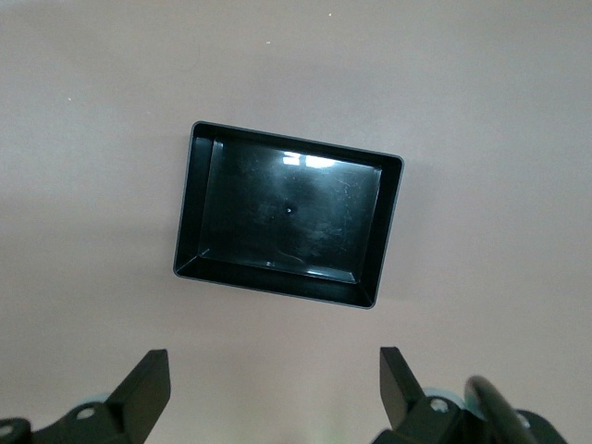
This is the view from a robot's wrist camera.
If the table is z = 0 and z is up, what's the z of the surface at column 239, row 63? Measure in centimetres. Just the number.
0.0
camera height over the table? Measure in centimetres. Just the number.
64.5
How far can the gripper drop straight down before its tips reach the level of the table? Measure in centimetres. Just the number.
49.0
